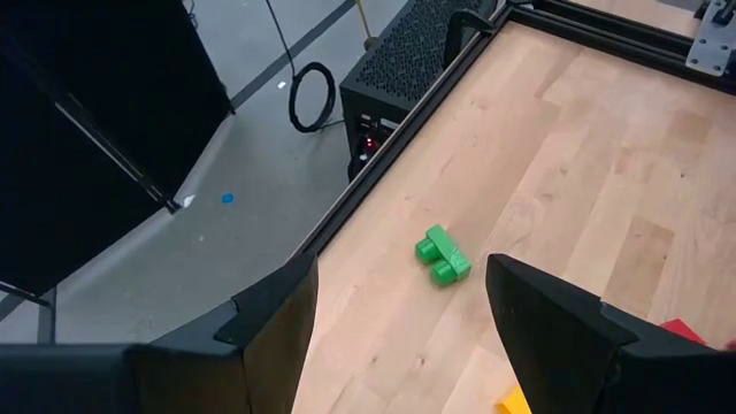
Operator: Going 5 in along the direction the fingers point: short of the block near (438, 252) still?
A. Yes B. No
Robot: A
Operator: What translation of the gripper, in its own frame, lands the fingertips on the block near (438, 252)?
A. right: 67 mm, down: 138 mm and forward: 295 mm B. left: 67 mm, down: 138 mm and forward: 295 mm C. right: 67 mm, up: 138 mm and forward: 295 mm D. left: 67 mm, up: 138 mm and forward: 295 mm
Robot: A
